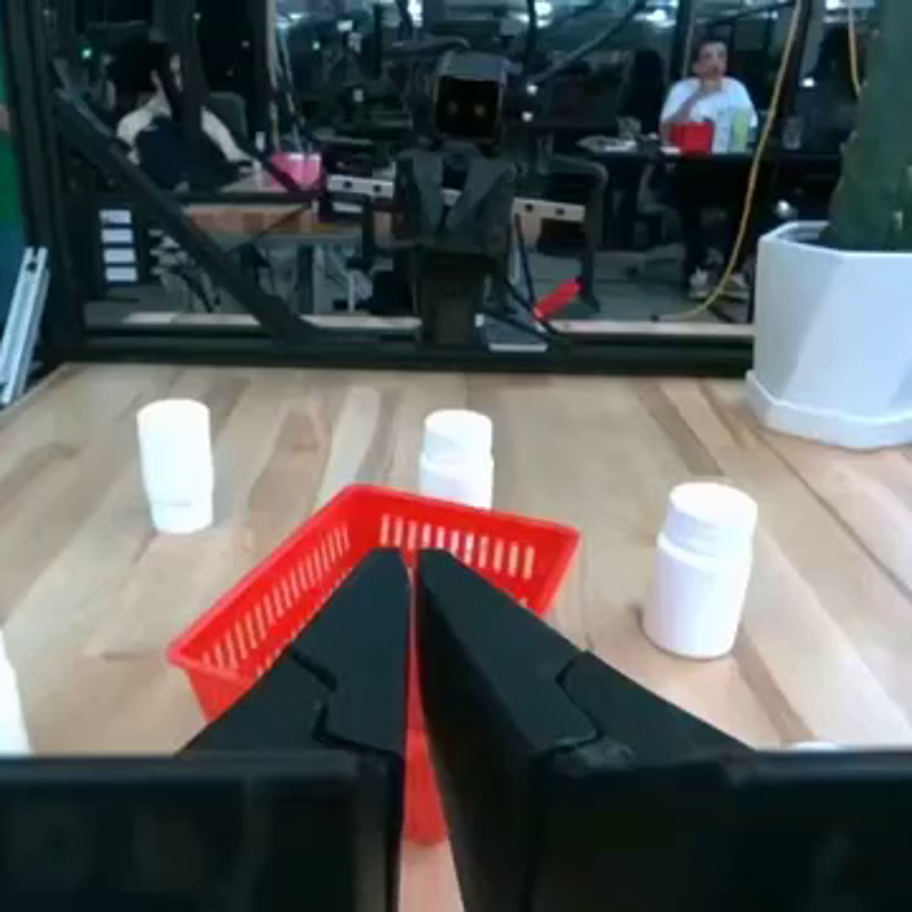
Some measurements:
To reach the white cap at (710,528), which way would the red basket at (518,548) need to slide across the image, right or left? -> right
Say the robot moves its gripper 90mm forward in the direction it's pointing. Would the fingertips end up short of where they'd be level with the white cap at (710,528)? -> yes
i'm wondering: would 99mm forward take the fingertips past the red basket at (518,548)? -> no
